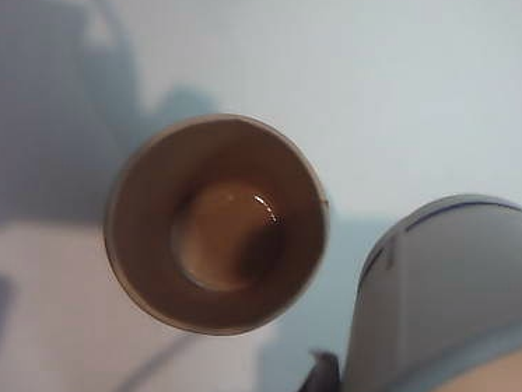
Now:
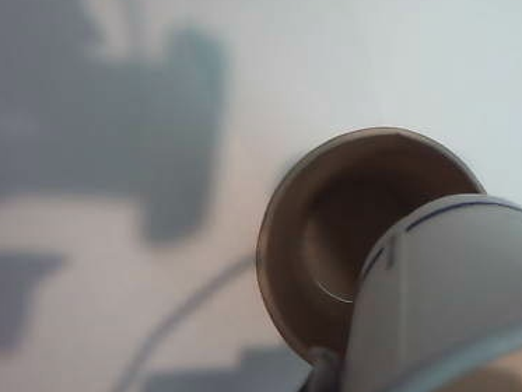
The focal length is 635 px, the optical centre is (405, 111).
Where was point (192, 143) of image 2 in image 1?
[67, 146]
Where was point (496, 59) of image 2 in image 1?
[354, 72]
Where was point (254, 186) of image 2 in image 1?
hidden
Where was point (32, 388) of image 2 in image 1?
out of view
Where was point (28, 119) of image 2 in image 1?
out of view
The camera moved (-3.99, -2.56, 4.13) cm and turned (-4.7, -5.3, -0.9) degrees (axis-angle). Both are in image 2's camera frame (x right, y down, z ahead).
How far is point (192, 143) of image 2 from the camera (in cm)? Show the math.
Match in image 1: (67, 146)
Lens distortion: small
Without the rotation = (67, 146) rotated by (4.7, 5.3, 0.9) degrees = (139, 89)
Parallax in y = 89 - 143 = -54 px
Pixels from centre = 89 - 111 = -22 px
Depth = (focal length · move down - pixels from centre · move ahead) / parallax = (635 · (-2.56) - (-22) · 4.13) / (-54) = (-1625.6 - (-90.86)) / (-54) = -1534.74 / (-54) = 28.4 cm
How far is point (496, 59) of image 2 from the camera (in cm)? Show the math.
Match in image 1: (354, 72)
Lens distortion: small
Without the rotation = (354, 72) rotated by (4.7, 5.3, 0.9) degrees = (414, 19)
Parallax in x = 414 - 496 = -82 px
Pixels from centre = 414 - 405 = 9 px
Depth = (focal length · move right - pixels from centre · move ahead) / parallax = (635 · (-3.99) - 9 · 4.13) / (-82) = (-2533.65 - 37.17) / (-82) = -2570.82 / (-82) = 31.4 cm
